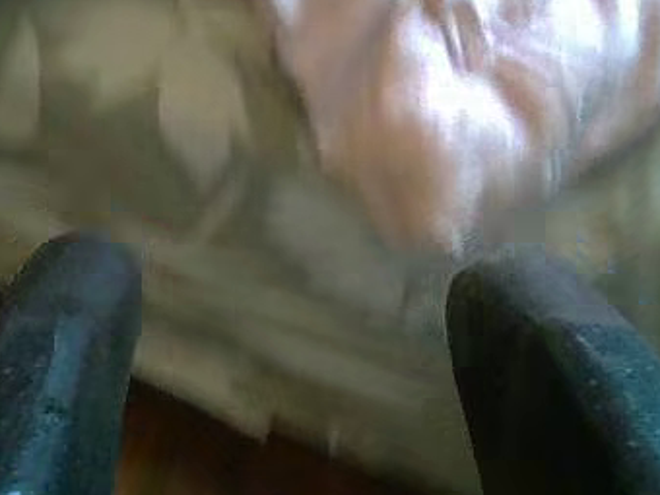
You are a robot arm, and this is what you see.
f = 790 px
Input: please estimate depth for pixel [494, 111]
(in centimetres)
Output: About 22.3 centimetres.
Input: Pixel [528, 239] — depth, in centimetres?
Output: About 25.2 centimetres.
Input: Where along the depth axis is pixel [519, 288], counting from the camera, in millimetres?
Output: About 89 millimetres.
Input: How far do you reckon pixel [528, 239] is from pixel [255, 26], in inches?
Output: About 4.2 inches.
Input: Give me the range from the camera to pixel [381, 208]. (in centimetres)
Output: About 22.9 centimetres.
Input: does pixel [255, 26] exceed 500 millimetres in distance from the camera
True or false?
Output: False.
